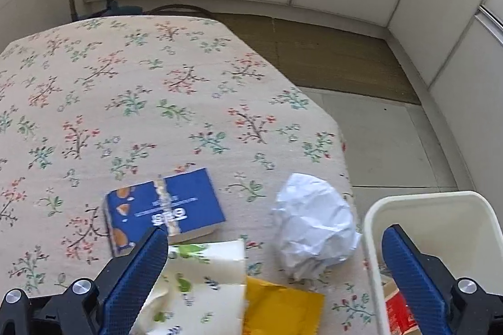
**Question:** Would swinging the camera left bring the white bin at pixel x=455, y=228 closer to the middle of the image?
**Answer:** No

**Question:** Would the part of the flowered cloth at pixel x=82, y=110 be in the half of this photo touching the neighbouring image if the neighbour went on the right?
**Answer:** No

**Question:** Sorting the image centre and the white bin at pixel x=455, y=228 by x ascending, which comes first, the object or the centre?
**Answer:** The centre

